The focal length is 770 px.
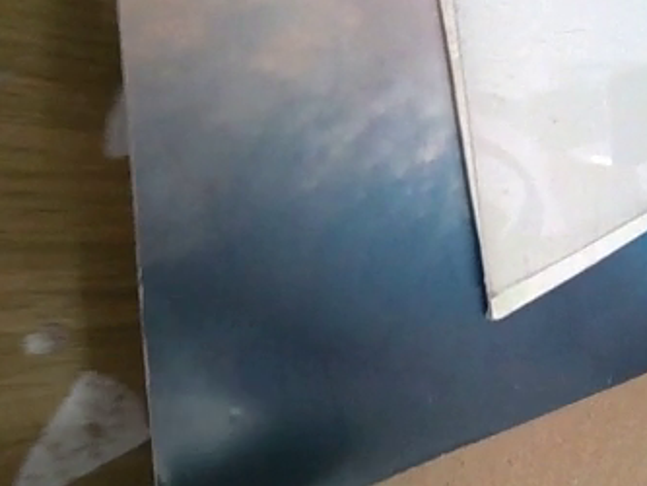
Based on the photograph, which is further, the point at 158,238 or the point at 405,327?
the point at 405,327

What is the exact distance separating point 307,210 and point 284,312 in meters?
0.013

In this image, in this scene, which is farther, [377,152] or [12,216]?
[377,152]

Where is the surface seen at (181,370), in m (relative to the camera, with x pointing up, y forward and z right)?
(-0.015, 0.092, -0.017)

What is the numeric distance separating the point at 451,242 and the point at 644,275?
0.172ft

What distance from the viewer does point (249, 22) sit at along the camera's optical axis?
3.65 inches

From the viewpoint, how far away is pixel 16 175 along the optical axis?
3.22 inches

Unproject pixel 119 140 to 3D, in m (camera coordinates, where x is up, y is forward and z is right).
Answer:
(0.011, 0.088, -0.023)

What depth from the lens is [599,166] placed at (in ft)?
0.432

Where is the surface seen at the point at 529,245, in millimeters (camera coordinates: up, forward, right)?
(-1, 124, 34)

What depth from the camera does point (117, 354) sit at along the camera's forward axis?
0.297 ft

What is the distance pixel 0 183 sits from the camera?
81mm

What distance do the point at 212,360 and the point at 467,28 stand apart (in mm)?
60

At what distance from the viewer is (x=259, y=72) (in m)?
0.094

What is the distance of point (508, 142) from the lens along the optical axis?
118mm

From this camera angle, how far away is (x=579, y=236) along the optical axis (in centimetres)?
13.1

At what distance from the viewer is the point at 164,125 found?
88mm

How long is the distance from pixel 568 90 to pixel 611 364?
2.06 inches
